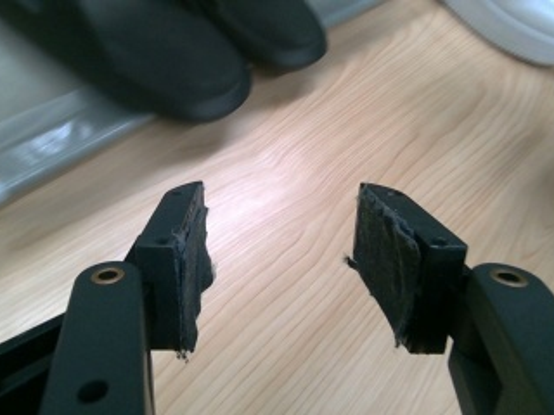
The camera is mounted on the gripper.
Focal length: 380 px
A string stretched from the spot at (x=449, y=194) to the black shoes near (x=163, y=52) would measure 248 mm.
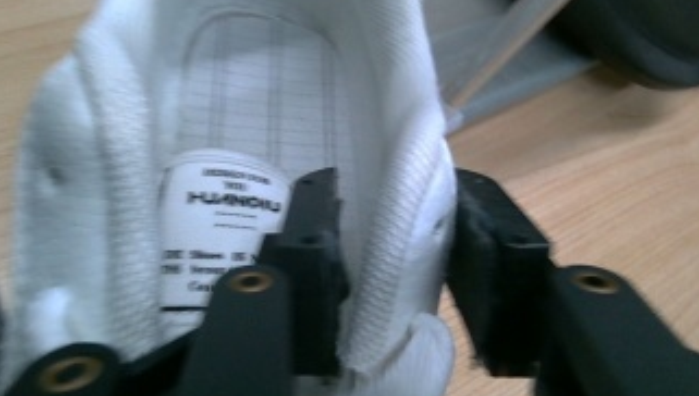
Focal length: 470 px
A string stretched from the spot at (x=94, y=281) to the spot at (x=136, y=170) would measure 22 mm.
